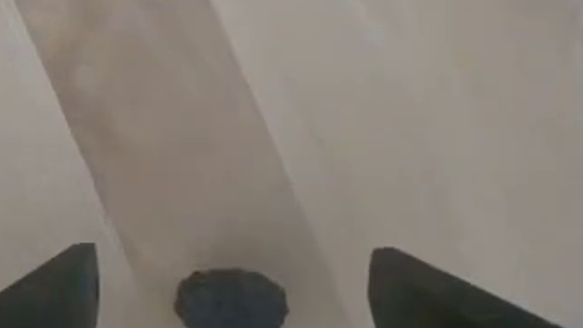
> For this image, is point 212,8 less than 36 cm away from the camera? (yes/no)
Yes.
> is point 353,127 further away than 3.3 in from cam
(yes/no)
Yes.
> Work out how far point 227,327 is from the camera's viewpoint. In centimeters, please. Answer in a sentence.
The distance from the camera to point 227,327 is 14.0 cm.
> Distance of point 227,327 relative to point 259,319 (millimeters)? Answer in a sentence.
distance from point 259,319 to point 227,327 is roughly 9 mm
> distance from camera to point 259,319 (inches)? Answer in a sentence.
From the lens, point 259,319 is about 5.7 in away.
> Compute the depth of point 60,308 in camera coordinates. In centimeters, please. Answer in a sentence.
Point 60,308 is at a depth of 7.8 cm.
